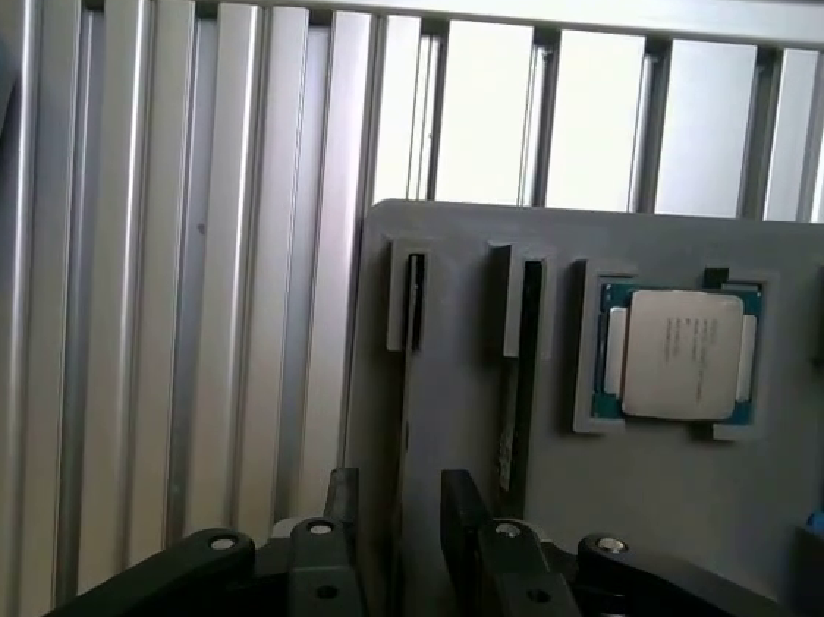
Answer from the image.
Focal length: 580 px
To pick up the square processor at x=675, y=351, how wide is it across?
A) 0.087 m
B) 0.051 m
B

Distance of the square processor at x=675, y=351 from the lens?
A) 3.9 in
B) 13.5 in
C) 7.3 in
C

